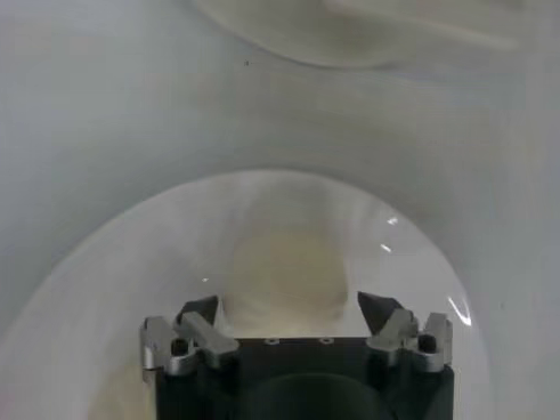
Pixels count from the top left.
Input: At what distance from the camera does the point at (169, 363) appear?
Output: Depth: 14.1 cm.
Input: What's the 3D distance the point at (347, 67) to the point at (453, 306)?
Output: It's about 17.5 cm.
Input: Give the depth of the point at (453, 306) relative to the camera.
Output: 25.2 cm from the camera.
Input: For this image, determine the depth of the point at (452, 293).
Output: The camera is 25.0 cm from the point at (452, 293).
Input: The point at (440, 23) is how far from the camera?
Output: 27.5 cm.
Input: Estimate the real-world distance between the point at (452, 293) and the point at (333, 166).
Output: Looks like 11.5 cm.
